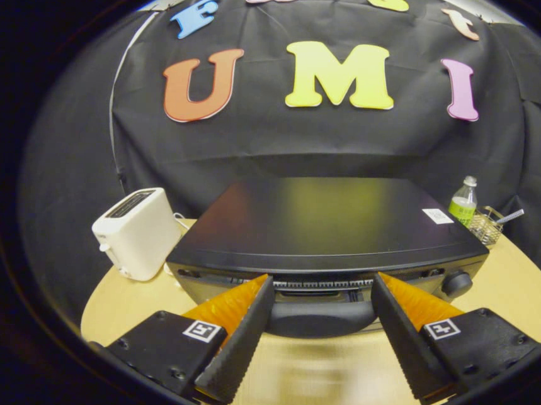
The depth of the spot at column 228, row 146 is 62.6 cm.
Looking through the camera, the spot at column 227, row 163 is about 64.6 cm away.
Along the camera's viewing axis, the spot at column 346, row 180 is 31.5 cm out.
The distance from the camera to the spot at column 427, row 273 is 12.7 cm.
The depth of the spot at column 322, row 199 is 25.4 cm.
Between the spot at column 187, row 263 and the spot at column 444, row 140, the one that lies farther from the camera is the spot at column 444, row 140.
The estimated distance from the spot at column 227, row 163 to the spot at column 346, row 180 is 43.4 cm.
